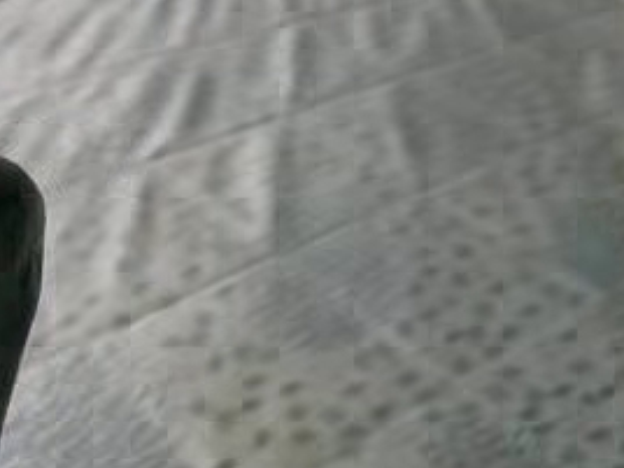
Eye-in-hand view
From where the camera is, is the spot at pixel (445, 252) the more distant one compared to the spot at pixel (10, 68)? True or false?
false
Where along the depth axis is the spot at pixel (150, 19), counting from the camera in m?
0.638
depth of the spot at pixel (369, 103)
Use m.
0.566
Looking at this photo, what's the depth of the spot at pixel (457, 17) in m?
0.692
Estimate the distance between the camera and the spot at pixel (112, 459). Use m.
0.332
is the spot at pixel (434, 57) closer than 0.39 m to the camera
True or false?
false
